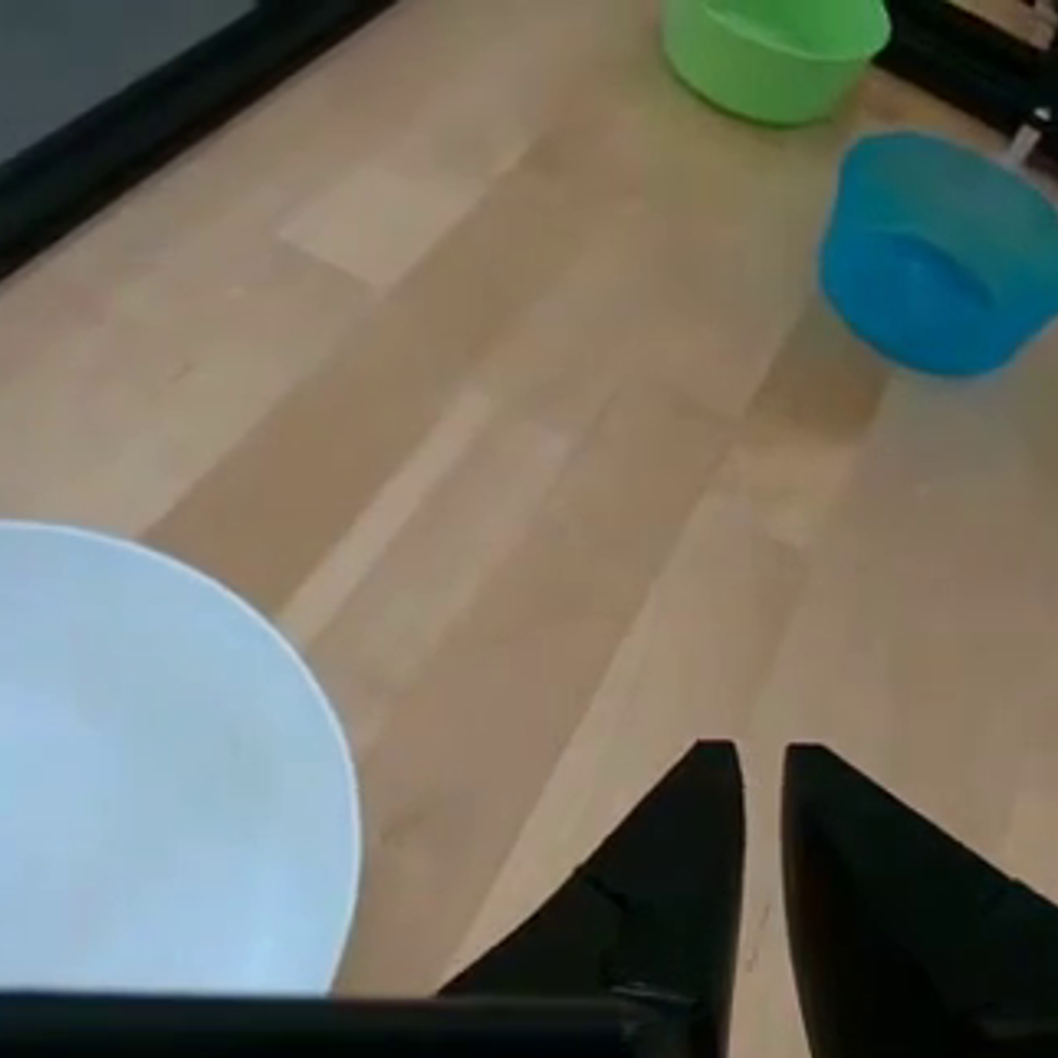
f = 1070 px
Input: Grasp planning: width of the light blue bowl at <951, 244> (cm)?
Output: Around 11.3 centimetres
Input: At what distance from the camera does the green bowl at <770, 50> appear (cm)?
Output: Around 50.6 centimetres
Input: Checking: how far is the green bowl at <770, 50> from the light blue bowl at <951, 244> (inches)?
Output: Around 5.3 inches
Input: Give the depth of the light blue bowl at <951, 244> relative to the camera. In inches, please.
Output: Around 18.5 inches
